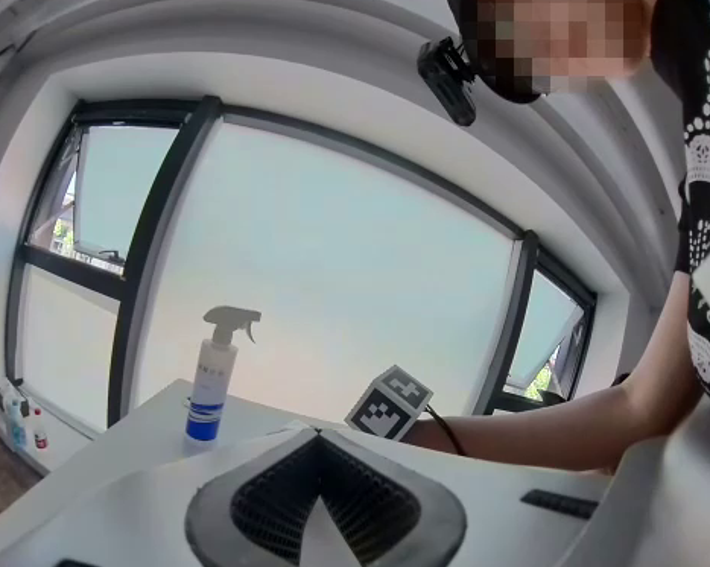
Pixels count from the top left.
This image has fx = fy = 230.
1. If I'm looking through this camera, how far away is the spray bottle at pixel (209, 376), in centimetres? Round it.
Approximately 28 cm.
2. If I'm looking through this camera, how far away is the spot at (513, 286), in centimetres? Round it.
Approximately 110 cm.
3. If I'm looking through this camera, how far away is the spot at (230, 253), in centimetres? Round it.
Approximately 81 cm.
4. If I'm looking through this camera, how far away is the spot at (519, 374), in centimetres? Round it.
Approximately 126 cm.
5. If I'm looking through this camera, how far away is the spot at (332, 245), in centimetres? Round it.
Approximately 91 cm.
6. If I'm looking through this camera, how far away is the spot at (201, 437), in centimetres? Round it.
Approximately 27 cm.
